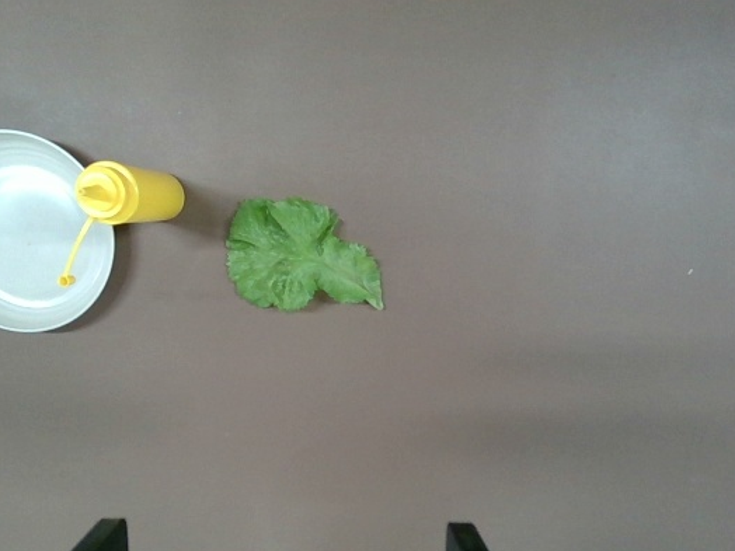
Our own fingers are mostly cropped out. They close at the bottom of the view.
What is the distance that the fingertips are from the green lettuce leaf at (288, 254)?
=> 16.1 inches
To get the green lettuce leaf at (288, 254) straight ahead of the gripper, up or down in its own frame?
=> up
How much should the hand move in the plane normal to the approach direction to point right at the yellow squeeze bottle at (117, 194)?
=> left 5.6 inches, up 5.4 inches
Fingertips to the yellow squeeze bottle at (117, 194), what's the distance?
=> 12.8 inches
